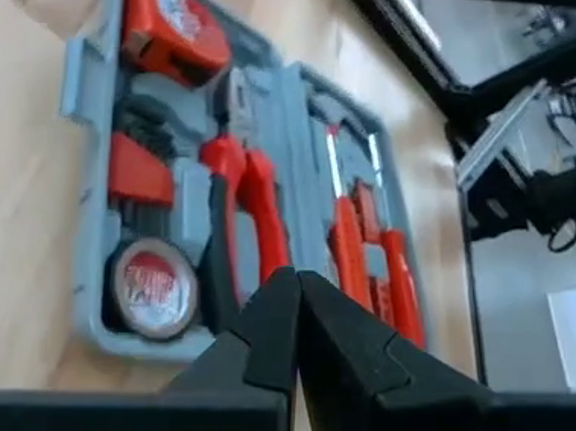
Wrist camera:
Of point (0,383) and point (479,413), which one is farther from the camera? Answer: Point (0,383)
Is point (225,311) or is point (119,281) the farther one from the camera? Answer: Point (225,311)
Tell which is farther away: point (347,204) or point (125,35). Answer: Point (347,204)
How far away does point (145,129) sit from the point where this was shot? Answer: 22.5 centimetres
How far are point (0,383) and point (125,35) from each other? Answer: 15.3 centimetres
